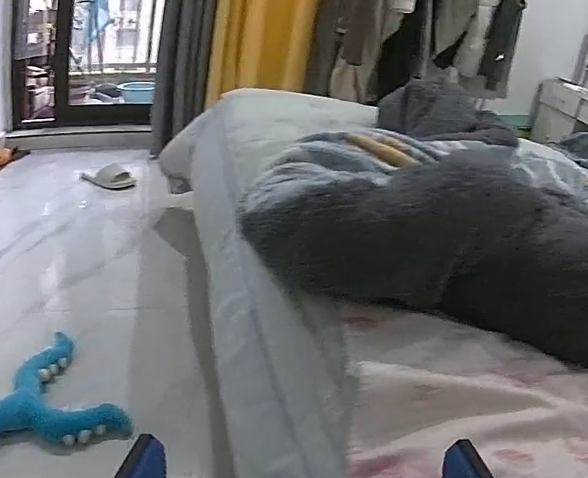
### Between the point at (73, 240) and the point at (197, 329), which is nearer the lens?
the point at (197, 329)

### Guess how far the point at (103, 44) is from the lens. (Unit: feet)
9.1 ft

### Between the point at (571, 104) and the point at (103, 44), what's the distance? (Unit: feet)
9.1 ft

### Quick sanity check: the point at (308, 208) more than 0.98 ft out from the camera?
yes

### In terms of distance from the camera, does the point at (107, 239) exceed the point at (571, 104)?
no

